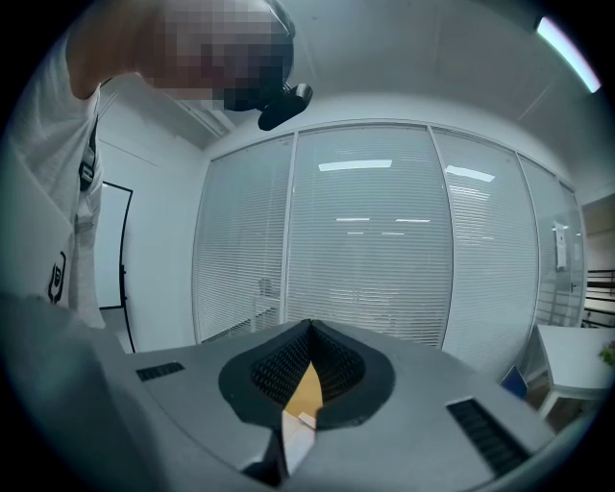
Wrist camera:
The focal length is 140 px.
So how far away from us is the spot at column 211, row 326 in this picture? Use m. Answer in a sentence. The distance between the camera and the spot at column 211, row 326 comes out to 1.212 m.
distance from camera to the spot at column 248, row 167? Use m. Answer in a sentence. The spot at column 248, row 167 is at a depth of 1.232 m.
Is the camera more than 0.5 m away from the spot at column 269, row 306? Yes
